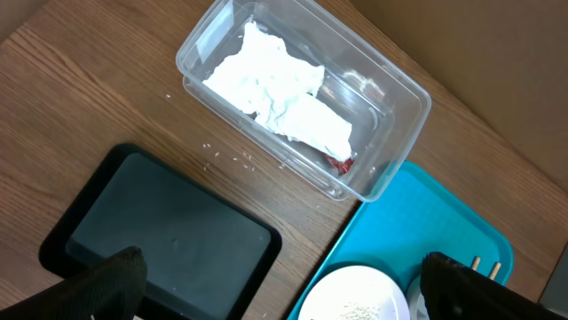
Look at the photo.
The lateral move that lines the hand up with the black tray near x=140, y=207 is 21.0 centimeters to the left.
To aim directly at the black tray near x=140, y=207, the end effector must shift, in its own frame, down.
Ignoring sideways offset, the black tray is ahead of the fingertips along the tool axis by 27.2 centimeters.
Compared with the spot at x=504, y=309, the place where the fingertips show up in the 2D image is higher.
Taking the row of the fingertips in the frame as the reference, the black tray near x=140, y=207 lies above it.
